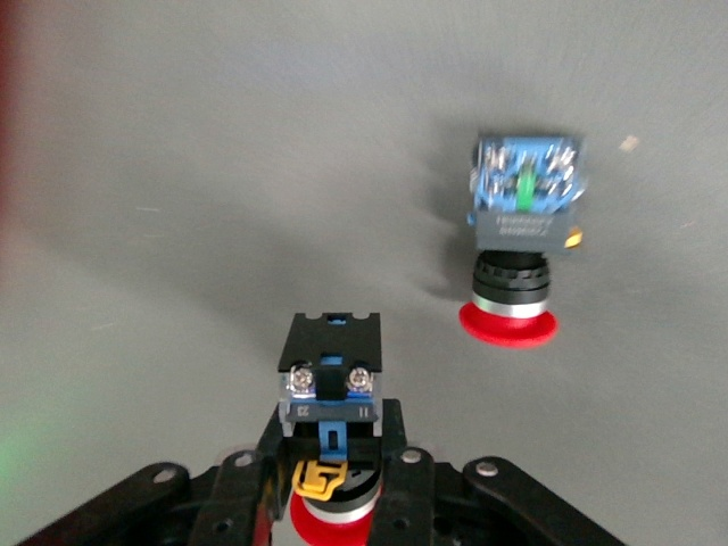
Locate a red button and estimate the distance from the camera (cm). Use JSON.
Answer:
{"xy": [330, 382], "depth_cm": 12.3}

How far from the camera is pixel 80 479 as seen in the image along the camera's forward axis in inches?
12.71

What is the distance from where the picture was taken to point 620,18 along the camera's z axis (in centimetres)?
14.4

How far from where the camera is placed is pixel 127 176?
0.205 m

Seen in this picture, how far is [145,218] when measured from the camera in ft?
0.701

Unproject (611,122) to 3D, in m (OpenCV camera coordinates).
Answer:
(0.088, -0.056, 0.158)

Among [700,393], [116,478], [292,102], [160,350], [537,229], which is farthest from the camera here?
[116,478]

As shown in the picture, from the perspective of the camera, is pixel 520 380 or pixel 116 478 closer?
pixel 520 380

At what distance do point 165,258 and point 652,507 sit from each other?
285 mm

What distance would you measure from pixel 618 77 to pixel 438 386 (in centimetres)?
15.2

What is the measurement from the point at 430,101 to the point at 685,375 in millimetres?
165

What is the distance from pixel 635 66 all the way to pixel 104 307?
0.271 meters

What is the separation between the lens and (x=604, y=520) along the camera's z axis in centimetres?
24.2

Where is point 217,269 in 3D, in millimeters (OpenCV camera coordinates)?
(-74, -4, 218)

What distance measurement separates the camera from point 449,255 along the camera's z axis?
19.2cm

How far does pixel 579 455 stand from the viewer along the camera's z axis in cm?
22.6

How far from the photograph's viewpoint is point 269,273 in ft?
0.701

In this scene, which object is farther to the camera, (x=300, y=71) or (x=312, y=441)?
(x=300, y=71)
